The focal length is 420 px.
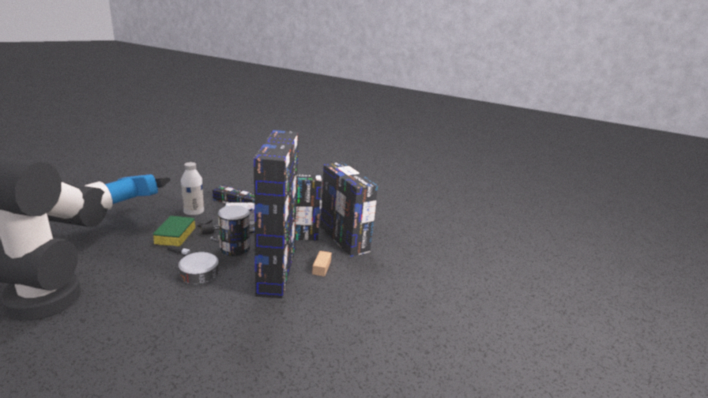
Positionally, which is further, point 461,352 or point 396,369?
point 461,352

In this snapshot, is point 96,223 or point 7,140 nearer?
point 96,223

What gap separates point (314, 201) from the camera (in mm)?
1108

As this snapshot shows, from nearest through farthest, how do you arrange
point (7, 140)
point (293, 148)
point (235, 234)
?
point (293, 148) < point (235, 234) < point (7, 140)

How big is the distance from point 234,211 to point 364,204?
0.320 m

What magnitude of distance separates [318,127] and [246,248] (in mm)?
1290

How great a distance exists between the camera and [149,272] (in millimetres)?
961

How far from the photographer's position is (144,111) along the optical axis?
2.240 metres

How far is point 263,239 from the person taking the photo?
0.856 meters

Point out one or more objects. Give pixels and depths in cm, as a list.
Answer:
- box (321,263): 100.8 cm
- can (234,230): 101.7 cm
- bottle (192,190): 120.1 cm
- sponge (174,230): 107.9 cm

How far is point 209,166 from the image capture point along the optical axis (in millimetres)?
1597

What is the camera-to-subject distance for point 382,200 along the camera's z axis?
4.716 ft

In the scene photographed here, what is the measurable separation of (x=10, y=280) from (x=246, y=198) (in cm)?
60.8

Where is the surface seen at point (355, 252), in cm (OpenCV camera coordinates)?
(0.5, 13.9, 109.8)

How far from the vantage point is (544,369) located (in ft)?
2.592

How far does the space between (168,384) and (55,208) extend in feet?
1.472

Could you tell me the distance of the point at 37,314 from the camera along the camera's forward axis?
792 millimetres

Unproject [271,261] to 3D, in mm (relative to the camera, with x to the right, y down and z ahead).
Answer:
(-171, 130, 877)
